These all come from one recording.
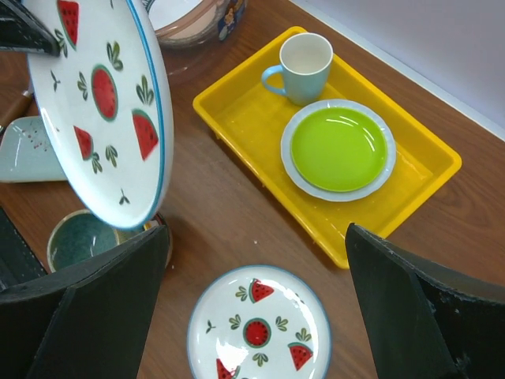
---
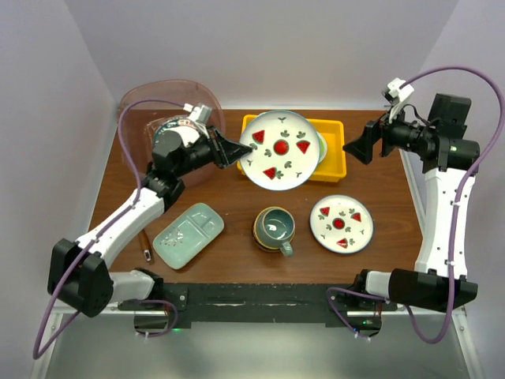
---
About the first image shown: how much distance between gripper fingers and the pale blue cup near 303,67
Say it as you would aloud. Forty-three centimetres
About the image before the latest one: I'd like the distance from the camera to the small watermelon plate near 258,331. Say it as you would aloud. Forty-five centimetres
